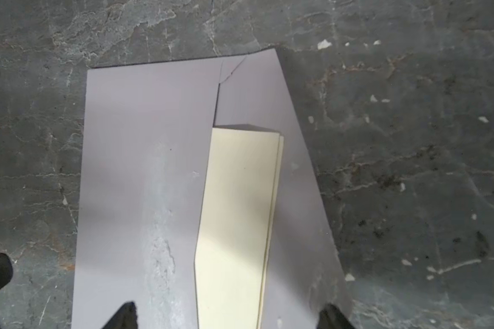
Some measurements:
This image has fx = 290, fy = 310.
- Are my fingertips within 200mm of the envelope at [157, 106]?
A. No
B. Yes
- B
